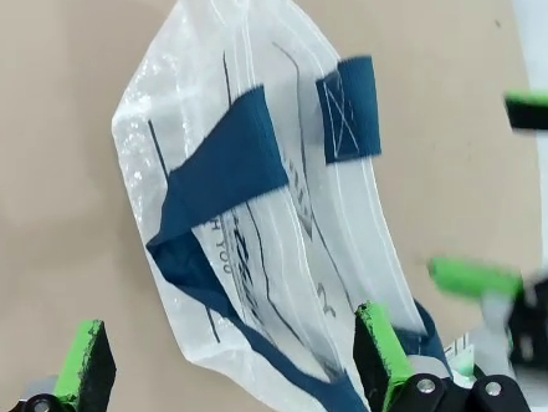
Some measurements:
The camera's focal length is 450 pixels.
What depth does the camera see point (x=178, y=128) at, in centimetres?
39.2 centimetres
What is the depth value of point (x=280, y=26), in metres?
0.163 metres
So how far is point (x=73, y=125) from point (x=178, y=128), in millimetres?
93 millimetres
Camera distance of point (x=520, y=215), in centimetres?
68.3 centimetres
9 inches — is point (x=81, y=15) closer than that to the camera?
no
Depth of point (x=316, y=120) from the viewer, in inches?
6.8 inches
